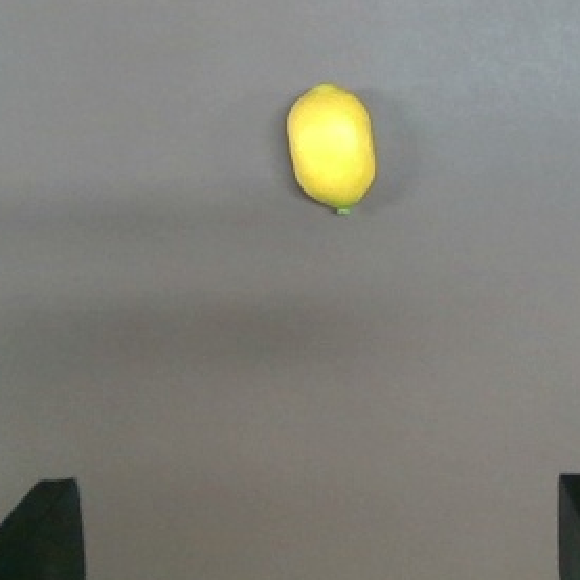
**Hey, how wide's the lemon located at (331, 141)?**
Probably around 5 centimetres.

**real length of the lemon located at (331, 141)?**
Around 9 centimetres long.

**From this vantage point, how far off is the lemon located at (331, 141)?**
The camera is 54 centimetres from the lemon located at (331, 141).

